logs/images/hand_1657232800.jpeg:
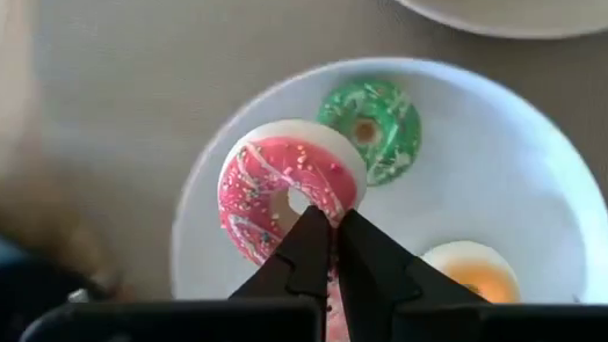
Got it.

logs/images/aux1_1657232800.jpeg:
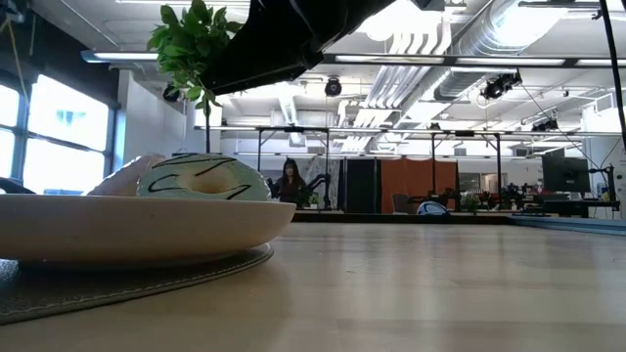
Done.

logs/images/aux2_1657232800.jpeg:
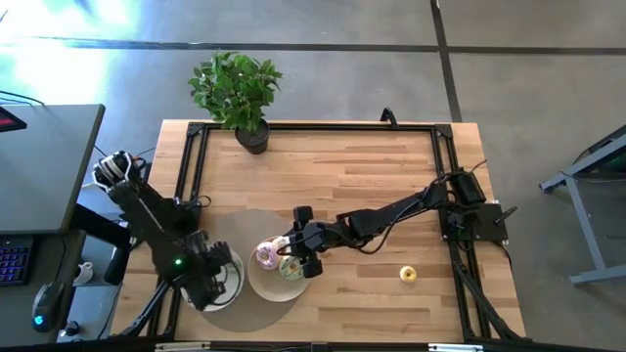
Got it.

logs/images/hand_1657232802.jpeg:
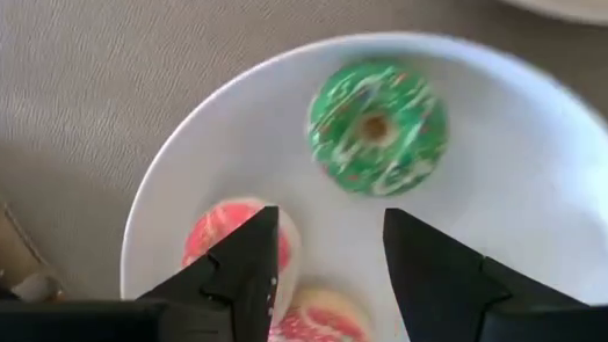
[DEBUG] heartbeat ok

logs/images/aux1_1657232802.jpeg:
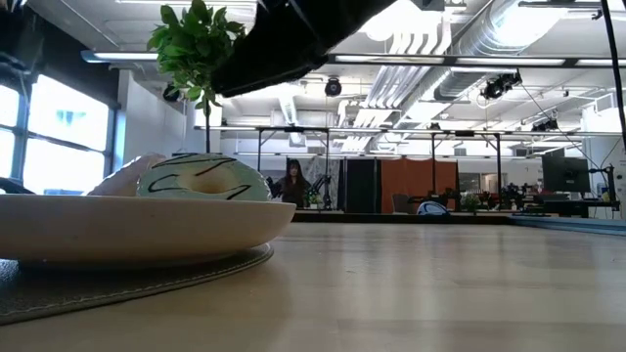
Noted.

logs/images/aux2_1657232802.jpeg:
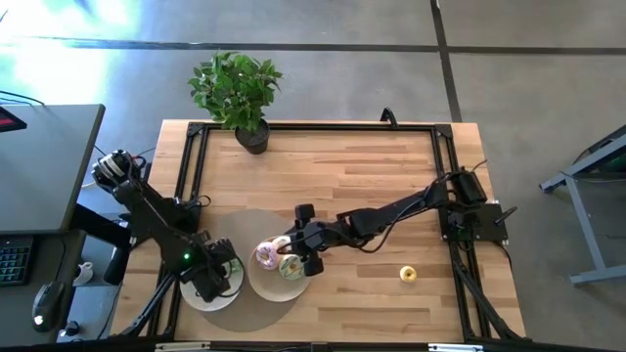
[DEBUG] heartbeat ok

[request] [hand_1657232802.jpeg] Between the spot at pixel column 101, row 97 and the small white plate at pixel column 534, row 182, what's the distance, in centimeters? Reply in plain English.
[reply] It comes to 17.5 cm.
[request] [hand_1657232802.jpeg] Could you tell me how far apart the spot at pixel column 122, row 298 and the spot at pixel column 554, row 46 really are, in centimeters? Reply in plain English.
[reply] It comes to 19.0 cm.
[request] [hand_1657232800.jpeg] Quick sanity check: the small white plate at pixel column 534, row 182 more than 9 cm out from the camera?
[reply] yes
